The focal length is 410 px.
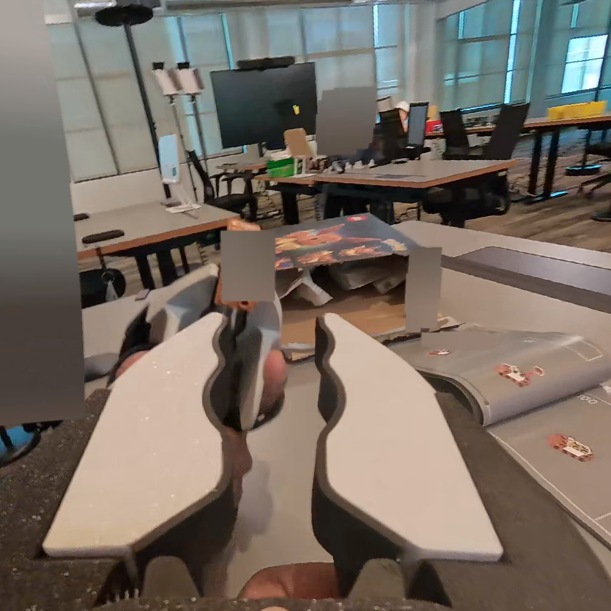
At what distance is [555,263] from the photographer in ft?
2.13

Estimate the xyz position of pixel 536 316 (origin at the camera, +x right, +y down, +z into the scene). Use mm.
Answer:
(259, 20, 501)

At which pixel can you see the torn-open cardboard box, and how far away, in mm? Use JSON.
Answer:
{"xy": [346, 277], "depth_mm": 599}

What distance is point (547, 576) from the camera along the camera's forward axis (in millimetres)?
59

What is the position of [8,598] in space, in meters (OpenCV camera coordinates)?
(-0.040, 0.040, 0.048)

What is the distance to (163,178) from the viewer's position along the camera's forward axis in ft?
7.82

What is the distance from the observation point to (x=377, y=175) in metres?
2.99

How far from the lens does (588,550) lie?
6.4cm

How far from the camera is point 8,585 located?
0.05 meters

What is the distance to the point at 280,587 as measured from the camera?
0.21m

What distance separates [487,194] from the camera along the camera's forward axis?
2969 millimetres
